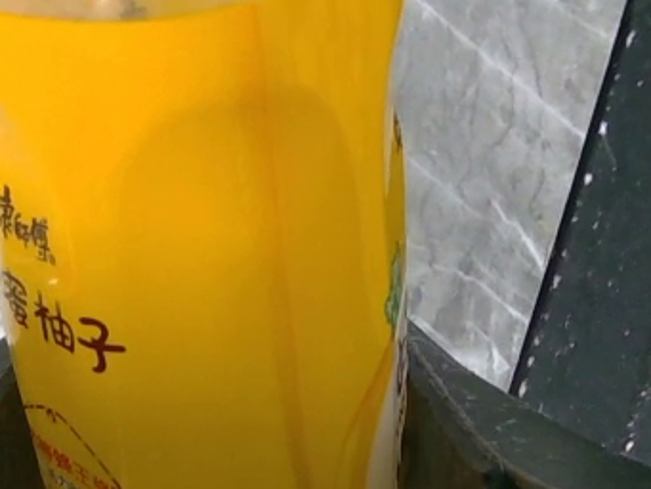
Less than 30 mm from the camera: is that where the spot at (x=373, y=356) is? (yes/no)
No.
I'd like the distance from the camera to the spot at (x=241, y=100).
60 mm.
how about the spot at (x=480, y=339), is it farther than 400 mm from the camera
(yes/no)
No.
